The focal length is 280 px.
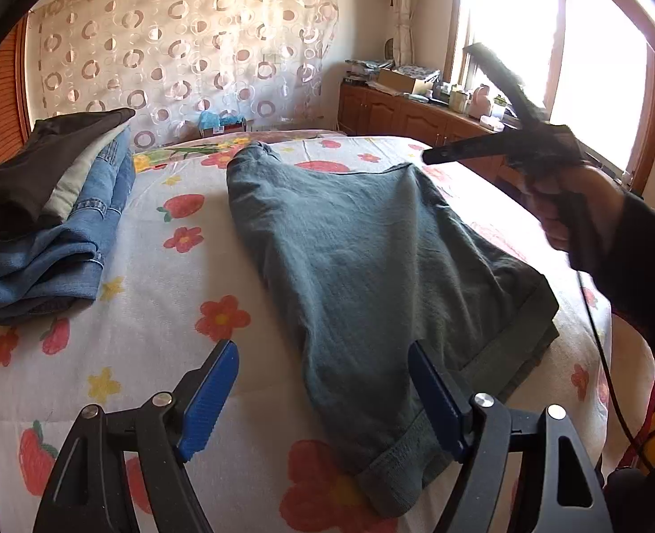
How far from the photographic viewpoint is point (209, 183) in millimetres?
285

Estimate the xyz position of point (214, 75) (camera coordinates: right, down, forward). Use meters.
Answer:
(-0.776, -1.334, 1.475)

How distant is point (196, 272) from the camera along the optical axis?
0.18 m

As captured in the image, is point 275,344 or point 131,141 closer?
point 275,344

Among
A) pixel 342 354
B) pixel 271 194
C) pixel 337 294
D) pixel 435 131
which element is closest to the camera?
pixel 342 354

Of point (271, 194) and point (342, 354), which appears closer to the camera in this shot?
point (342, 354)

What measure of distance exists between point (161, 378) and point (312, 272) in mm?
114

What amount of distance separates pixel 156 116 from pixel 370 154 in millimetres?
1852

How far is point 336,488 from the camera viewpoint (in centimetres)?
9.7

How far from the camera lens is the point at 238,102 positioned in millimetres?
1687

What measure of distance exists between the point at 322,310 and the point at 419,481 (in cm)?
10.8

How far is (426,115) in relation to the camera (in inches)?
54.42

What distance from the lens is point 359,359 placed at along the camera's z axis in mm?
139

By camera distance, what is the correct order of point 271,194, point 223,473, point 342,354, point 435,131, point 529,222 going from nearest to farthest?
1. point 223,473
2. point 342,354
3. point 271,194
4. point 529,222
5. point 435,131

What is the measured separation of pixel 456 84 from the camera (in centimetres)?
146.0

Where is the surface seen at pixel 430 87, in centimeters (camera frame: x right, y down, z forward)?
(70.0, -121.9, 151.1)

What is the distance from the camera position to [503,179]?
110.8 cm

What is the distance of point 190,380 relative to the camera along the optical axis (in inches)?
3.19

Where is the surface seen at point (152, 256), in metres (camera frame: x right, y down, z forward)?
(-0.141, -0.009, 0.192)

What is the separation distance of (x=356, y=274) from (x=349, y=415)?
0.09 m

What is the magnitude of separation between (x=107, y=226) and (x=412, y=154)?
434mm

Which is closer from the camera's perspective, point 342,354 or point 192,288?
point 342,354

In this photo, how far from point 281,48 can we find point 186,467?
2.21m
